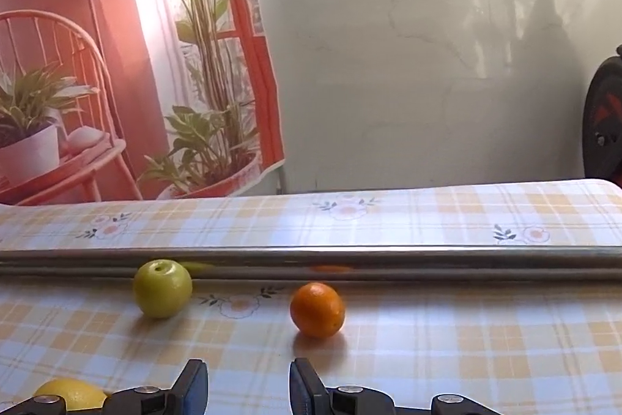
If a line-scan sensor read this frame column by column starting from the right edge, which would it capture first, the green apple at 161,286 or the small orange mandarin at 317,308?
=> the small orange mandarin
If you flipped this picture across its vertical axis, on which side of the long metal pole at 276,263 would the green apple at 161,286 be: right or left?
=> right
